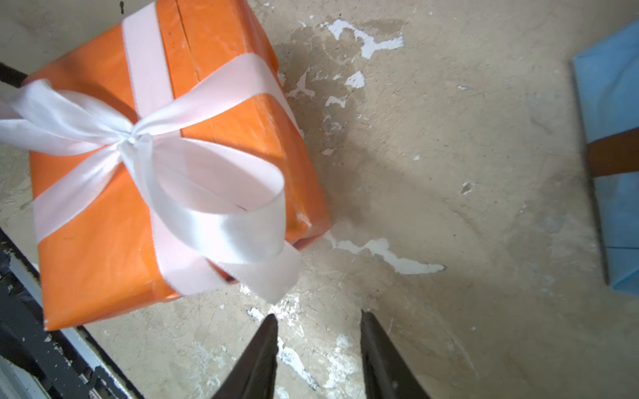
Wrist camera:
[INFO] the orange box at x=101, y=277 separation from fingertips (cm): 9.6
